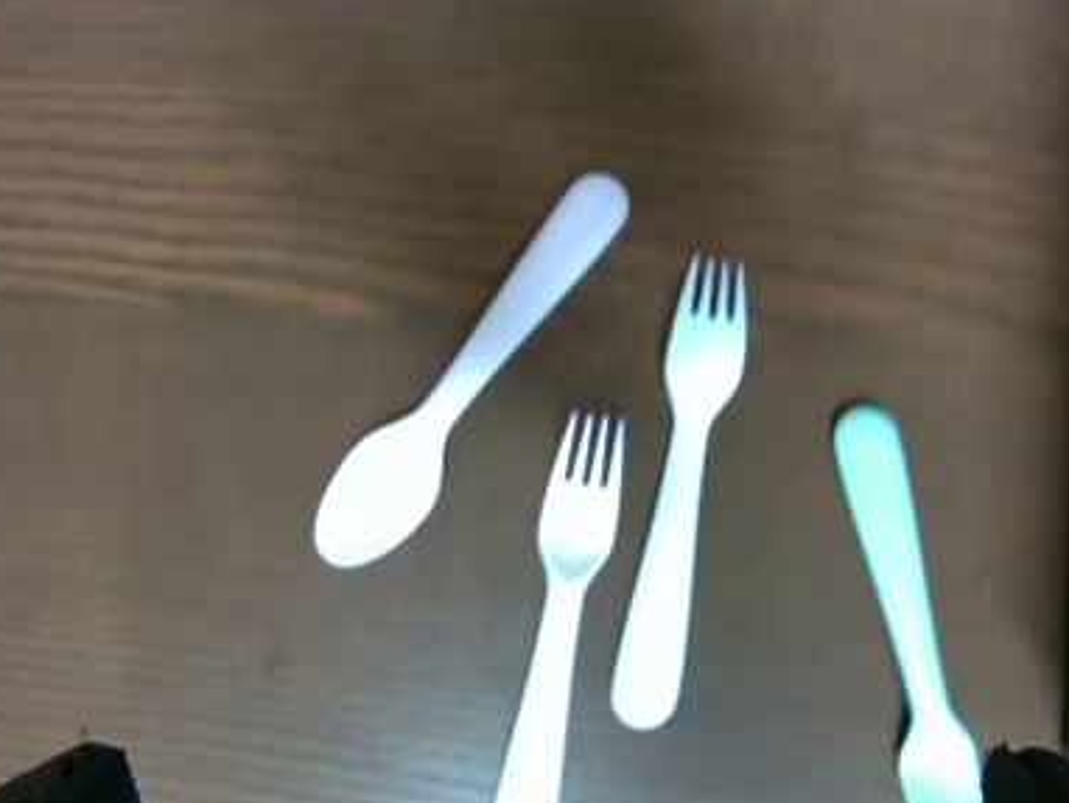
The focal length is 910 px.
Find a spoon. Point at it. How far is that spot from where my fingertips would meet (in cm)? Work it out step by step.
Where the fingertips would meet: pixel (539, 798), depth ≈ 9.5 cm
Spoon: pixel (379, 502), depth ≈ 30.8 cm
Ahead = object depth - fingertip depth = 30.8 - 9.5 = 21.3 cm
Right of the fingertips ≈ -5.6 cm
Down from the fingertips ≈ -2.5 cm
Distance = √(ahead² + right² + down²) = √(21.3² + (-5.6)² + (-2.5)²) = 22.2 cm
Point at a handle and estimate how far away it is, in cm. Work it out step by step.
Position in the image: (577, 233)
Opposite edges: (432, 412), (617, 180)
Size in pixels = √((617 - 432)² + (412 - 180)²) = 297 px
Real size ≈ 10.3 cm
Depth = focal length × real size / size in pixels = 910 × 10.3 / 297 = 31.6 cm
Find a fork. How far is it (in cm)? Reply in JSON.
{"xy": [938, 759], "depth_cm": 30.1}
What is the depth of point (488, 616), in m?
0.308
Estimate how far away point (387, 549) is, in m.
0.310
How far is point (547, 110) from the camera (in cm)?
32.0
